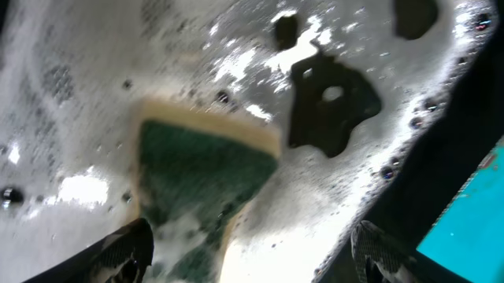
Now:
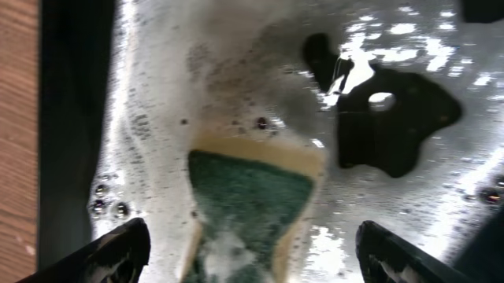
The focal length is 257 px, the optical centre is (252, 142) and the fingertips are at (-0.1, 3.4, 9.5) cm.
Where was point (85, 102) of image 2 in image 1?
out of view
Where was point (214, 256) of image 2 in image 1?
[162, 242]
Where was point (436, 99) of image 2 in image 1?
[366, 95]
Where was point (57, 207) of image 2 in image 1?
out of view
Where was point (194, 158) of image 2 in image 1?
[150, 129]
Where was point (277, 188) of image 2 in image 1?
[242, 166]
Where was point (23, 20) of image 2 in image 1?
out of view
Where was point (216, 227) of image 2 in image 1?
[169, 209]
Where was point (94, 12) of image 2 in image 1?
out of view
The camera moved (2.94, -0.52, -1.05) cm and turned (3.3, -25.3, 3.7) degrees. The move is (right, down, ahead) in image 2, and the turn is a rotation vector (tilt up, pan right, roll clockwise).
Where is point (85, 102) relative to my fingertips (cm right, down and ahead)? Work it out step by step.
In image 1: out of view, so can't triangulate
Estimated depth: about 11.2 cm
Right of the camera = (x - centre x) * depth / focal length = (85 - 252) * 11.2 / 257 = -7.3 cm
Down from the camera = (y - centre y) * depth / focal length = (102 - 142) * 11.2 / 257 = -1.7 cm
From the fingertips = (right, down, depth) - fingertips = (-7.3, -1.7, 11.2) - (-0.1, 3.4, 9.5) = (-7.2, -5.1, 1.7) cm
Would closing now pinch that exact spot? no
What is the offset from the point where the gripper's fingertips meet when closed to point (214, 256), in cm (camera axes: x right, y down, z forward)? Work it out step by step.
In image 1: (162, 242)
Lens distortion: small
With the camera's turn undone = (162, 242) rotated by (-3.3, 25.3, -3.7) degrees = (285, 256)
Shift in x = 285 - 214 = 71 px
Pixels from centre = 285 - 252 = 33 px
Depth = (focal length * move right - pixels from centre * move ahead) / shift = (257 * 2.94 - 33 * (-1.05)) / 71 = (755.58 - (-34.65)) / 71 = 790.23 / 71 = 11.1 cm
Right of the camera = (x - centre x) * depth / focal length = (214 - 252) * 11.1 / 257 = -1.6 cm
Down from the camera = (y - centre y) * depth / focal length = (256 - 142) * 11.1 / 257 = 4.9 cm
From the fingertips = (right, down, depth) - fingertips = (-1.6, 4.9, 11.1) - (-0.1, 3.4, 9.5) = (-1.5, 1.5, 1.6) cm
Would closing now pinch that exact spot? no
